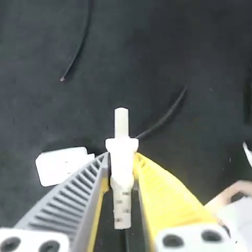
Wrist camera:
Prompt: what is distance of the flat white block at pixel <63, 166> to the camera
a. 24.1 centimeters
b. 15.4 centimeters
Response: a

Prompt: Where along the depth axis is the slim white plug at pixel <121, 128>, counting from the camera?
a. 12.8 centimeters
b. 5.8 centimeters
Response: a

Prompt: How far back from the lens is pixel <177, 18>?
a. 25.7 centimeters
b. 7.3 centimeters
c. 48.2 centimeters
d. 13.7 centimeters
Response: a

